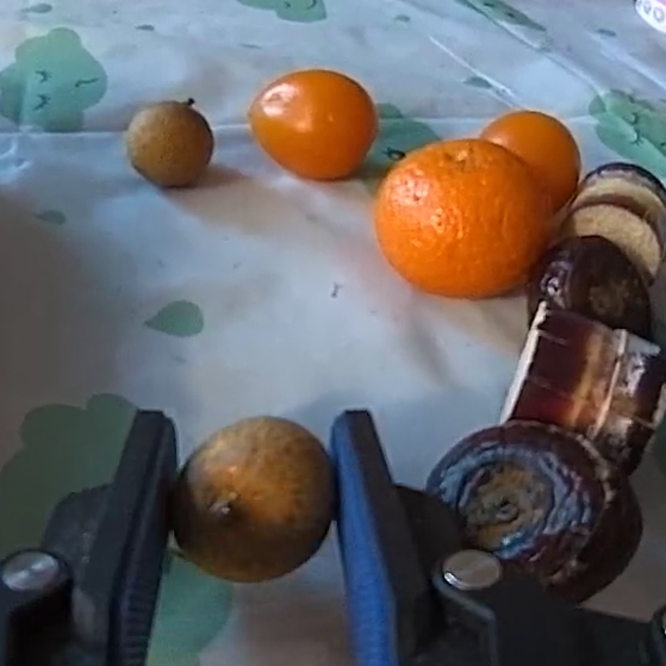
[request] How broad is the small yellow fruit at pixel x=168, y=141?
[reply] Around 0.026 m across.
[request] Which has more distance from the camera: the dark brown round fruit at pixel x=533, y=496 or the small yellow fruit at pixel x=168, y=141?
[reply] The small yellow fruit lies farther out.
